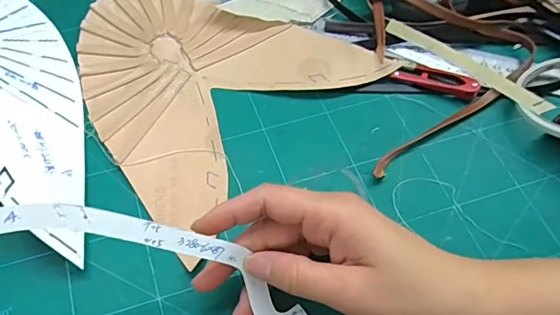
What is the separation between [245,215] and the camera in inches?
9.88

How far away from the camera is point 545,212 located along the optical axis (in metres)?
0.32

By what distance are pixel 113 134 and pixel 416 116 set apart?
0.22 m

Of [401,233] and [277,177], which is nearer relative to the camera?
[401,233]

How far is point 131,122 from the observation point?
34.6 cm

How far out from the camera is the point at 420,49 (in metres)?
0.40

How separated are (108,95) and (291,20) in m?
0.17

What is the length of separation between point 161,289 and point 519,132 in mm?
281

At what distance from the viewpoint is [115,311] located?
0.900 feet

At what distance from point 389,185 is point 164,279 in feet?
0.53

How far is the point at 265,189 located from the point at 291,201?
17 mm

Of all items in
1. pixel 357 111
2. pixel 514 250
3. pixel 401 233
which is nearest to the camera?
pixel 401 233

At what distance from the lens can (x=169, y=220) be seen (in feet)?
1.00

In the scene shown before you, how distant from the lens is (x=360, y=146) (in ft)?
1.13

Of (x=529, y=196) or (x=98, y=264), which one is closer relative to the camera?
(x=98, y=264)

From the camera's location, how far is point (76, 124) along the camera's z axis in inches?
13.28

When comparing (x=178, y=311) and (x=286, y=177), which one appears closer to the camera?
(x=178, y=311)

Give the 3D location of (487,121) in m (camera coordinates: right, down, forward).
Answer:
(0.154, -0.026, 0.364)

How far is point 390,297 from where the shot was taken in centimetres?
22.7

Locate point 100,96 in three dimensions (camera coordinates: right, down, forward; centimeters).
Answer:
(-13.8, -4.7, 36.0)

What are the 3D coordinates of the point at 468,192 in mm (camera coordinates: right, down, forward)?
(127, 24, 329)

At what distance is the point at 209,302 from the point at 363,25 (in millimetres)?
260

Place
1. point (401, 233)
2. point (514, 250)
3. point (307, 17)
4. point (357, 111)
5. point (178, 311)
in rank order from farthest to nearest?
point (307, 17) > point (357, 111) > point (514, 250) > point (178, 311) > point (401, 233)
